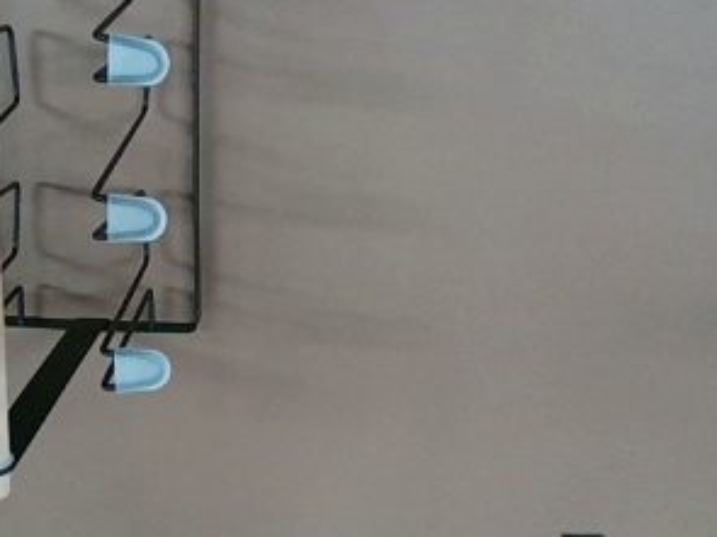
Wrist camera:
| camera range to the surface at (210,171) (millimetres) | 543 |
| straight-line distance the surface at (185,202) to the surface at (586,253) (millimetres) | 240 |
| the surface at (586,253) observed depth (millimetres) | 567 |
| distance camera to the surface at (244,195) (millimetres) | 549 |
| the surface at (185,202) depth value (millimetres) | 549 |
